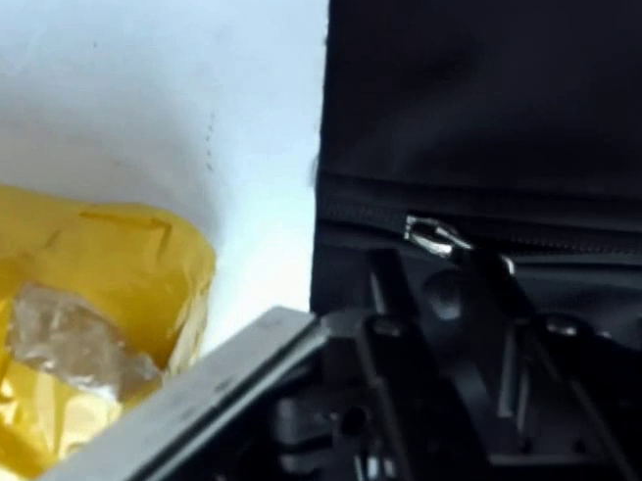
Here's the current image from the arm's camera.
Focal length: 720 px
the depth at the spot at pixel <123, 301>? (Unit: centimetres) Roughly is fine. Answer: Approx. 14cm.
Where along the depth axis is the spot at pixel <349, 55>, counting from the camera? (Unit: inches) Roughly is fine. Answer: Approx. 7in.
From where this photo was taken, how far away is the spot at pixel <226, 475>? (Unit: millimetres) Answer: Approx. 106mm.
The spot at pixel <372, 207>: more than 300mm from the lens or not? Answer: No.
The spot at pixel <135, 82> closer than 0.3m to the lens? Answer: Yes.
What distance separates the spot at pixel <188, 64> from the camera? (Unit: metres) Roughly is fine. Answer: Approx. 0.17m.
